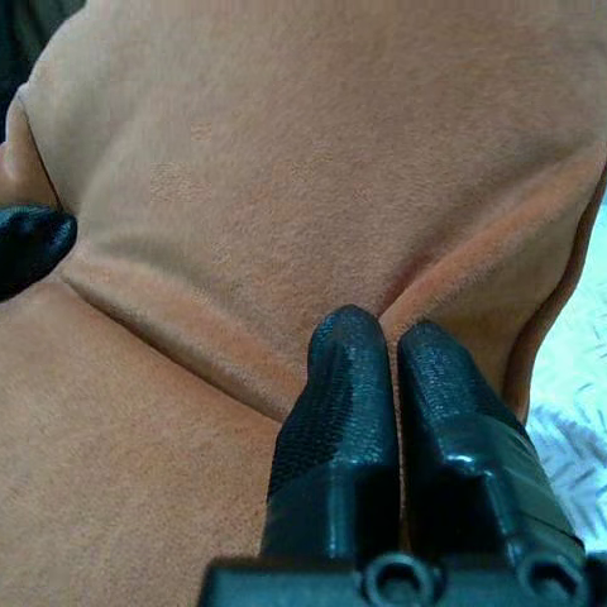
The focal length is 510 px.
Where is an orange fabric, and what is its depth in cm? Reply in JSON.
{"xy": [267, 165], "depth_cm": 12.5}
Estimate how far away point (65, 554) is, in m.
0.099
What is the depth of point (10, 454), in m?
0.116
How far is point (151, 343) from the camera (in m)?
0.133
